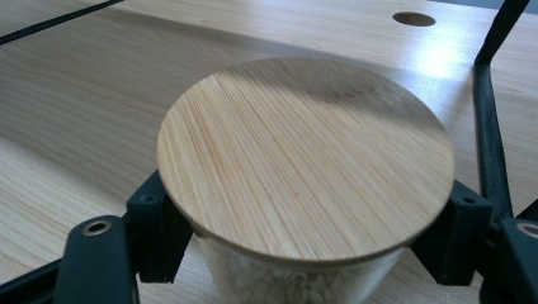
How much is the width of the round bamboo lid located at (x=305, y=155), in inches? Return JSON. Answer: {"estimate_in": 2.1}
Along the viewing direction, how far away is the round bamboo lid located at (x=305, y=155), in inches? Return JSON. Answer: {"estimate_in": 2.0}
